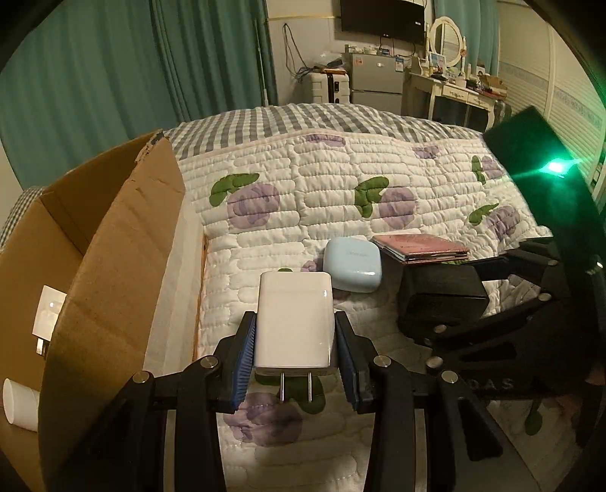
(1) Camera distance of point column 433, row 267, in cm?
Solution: The depth is 15 cm.
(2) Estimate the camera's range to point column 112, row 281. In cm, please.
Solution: Approximately 7 cm.
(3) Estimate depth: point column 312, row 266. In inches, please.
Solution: 8 in.
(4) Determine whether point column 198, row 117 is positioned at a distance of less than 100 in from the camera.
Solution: Yes
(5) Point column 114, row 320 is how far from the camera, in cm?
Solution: 6 cm or so.
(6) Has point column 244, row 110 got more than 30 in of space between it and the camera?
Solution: No
